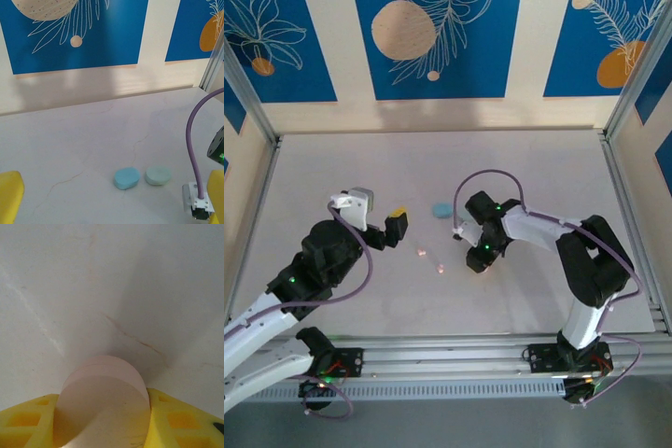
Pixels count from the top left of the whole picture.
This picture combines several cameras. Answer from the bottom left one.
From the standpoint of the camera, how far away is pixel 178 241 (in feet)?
0.270

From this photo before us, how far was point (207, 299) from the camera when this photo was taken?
0.088 metres

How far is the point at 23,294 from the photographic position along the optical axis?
94mm

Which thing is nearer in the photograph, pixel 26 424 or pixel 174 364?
pixel 26 424

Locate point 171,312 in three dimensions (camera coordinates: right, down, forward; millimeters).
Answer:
(29, -11, 91)

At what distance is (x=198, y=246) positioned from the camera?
0.082 m

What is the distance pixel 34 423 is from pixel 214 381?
9.0 cm

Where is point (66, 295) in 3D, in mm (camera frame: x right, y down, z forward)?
(-23, -21, 93)

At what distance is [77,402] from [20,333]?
0.182ft

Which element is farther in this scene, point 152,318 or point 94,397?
point 152,318

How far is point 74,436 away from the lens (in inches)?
2.95

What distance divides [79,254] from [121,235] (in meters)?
0.021

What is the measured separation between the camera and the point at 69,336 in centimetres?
9.9

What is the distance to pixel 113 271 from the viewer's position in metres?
0.088

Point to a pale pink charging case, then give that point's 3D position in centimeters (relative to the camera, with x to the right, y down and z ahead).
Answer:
(106, 396), at (-0.2, 2.4, 7.2)

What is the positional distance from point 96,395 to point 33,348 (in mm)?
52

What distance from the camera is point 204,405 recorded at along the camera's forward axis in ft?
0.341
